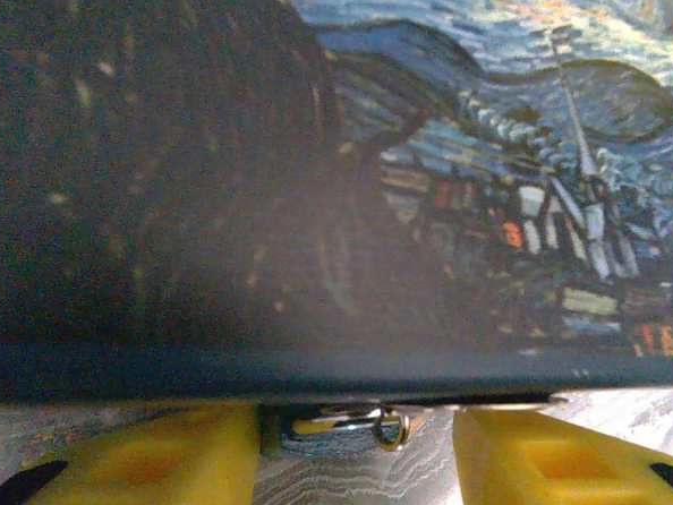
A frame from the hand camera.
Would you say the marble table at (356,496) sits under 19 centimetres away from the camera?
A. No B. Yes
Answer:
B. Yes
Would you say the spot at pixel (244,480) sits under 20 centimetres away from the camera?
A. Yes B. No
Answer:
A. Yes
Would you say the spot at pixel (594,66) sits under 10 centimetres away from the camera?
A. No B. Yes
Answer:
B. Yes
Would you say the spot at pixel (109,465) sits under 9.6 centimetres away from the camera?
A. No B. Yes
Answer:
B. Yes
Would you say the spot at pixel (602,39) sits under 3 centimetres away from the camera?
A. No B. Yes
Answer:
A. No
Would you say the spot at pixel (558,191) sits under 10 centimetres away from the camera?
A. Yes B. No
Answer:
A. Yes
